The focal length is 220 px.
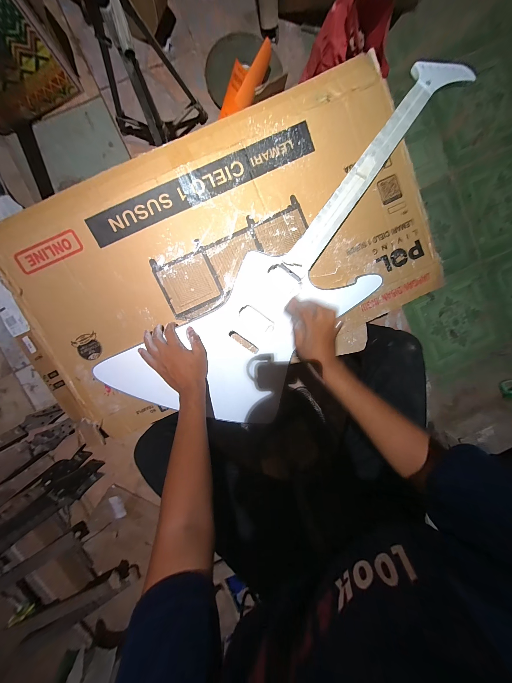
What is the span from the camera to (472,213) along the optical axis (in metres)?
0.941

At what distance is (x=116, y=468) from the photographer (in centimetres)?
95.1

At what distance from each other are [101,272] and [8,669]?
71.04 inches

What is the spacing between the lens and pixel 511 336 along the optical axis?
991mm

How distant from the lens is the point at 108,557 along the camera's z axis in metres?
0.981

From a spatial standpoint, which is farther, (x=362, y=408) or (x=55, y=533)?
(x=55, y=533)

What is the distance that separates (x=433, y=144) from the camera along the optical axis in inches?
36.37

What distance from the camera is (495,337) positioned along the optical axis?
99.5cm

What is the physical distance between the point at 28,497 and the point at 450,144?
226.0 cm

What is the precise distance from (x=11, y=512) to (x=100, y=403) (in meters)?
0.841

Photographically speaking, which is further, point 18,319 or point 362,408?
point 18,319

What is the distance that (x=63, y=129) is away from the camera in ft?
2.701

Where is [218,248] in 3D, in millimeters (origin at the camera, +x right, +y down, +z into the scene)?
(-85, -211, 505)

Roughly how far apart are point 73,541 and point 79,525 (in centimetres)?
5.0

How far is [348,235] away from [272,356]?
1.092ft

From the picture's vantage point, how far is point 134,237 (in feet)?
1.583

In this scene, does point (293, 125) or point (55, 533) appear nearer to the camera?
point (293, 125)

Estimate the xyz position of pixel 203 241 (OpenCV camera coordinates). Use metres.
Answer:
(-0.117, -0.223, 0.501)

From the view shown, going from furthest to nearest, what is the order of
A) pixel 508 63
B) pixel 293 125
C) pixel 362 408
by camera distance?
pixel 508 63 > pixel 293 125 > pixel 362 408

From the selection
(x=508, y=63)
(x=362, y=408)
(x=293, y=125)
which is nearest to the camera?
(x=362, y=408)

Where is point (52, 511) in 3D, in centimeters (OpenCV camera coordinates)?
(-81.2, 67.7, 89.4)

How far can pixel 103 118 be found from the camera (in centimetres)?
83.7

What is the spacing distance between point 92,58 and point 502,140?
5.378ft
